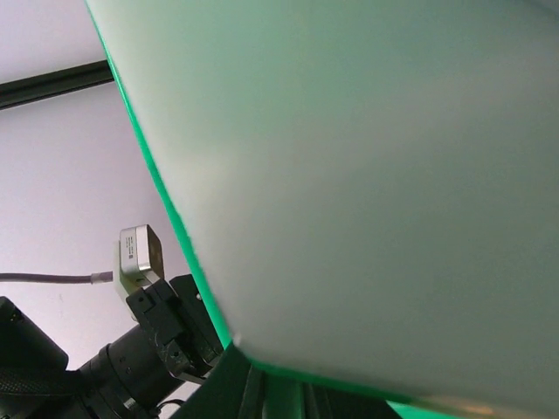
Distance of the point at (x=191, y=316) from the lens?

24.0 centimeters

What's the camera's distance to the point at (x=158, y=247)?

30.2 centimeters

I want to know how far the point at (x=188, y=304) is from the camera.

24.4 centimeters

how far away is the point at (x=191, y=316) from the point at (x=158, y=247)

8.7 centimeters

